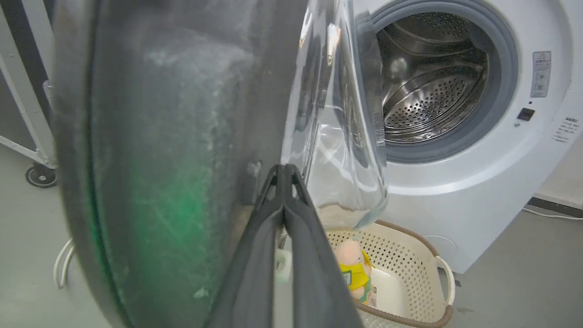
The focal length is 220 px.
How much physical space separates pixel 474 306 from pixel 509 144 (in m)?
0.446

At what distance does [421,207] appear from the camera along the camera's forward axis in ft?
1.777

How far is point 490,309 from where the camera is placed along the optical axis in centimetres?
55.2

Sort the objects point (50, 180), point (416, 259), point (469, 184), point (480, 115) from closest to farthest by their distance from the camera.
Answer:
point (480, 115), point (469, 184), point (416, 259), point (50, 180)

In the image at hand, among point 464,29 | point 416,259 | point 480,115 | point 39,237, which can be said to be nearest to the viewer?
point 464,29

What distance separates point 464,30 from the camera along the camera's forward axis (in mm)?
391

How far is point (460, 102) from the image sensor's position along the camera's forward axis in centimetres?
44.7

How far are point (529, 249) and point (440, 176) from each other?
0.618 m

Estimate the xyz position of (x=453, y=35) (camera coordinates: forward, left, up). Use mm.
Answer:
(405, -316, 234)

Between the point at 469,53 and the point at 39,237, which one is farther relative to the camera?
the point at 39,237

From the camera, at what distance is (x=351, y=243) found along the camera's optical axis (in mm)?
501

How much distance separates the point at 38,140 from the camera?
22.63 inches

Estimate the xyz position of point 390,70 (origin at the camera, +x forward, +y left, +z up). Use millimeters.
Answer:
(467, -218, 189)

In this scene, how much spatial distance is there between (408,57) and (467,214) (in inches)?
15.42

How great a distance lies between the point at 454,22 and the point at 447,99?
0.472 ft

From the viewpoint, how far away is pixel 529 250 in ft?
2.376

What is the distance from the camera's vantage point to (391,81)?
476 millimetres

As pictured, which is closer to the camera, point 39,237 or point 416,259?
point 416,259

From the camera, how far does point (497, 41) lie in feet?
1.185

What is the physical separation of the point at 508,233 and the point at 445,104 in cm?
71.8

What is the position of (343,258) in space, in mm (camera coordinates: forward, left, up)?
(478, -120, -217)

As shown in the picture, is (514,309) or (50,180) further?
(50,180)

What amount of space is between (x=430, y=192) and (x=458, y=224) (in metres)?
0.116
